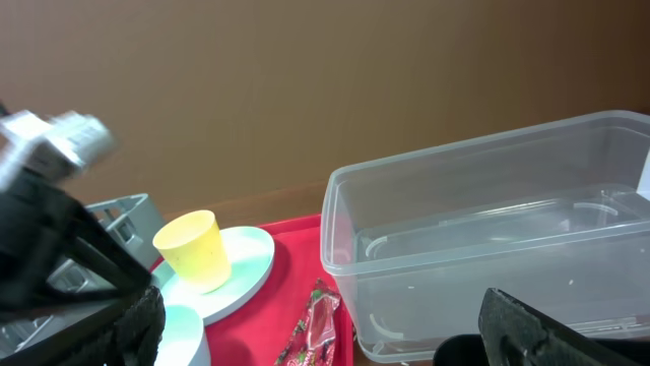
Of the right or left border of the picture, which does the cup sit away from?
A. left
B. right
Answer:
B.
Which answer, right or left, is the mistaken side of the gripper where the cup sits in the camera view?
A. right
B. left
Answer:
A.
